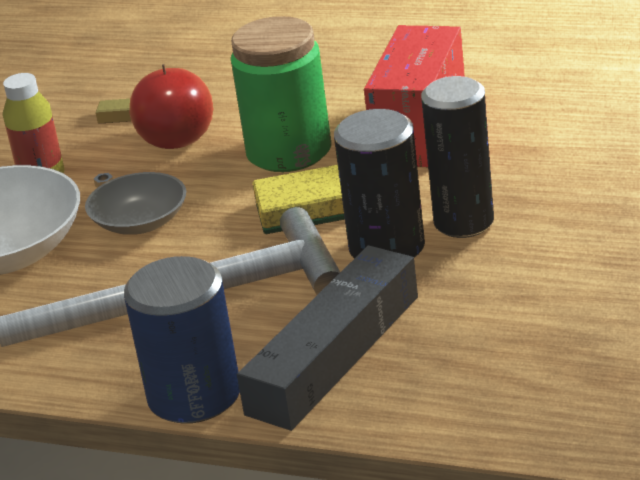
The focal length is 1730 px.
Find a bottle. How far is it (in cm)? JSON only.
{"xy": [30, 124], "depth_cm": 162.3}
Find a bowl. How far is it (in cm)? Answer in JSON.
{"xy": [136, 202], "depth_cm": 160.1}
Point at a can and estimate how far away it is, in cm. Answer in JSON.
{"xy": [183, 339], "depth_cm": 127.7}
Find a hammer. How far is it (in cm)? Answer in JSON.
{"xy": [232, 269], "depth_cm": 145.7}
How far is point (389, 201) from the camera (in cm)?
143.1
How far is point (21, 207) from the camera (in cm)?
160.2
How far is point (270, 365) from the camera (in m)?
1.305
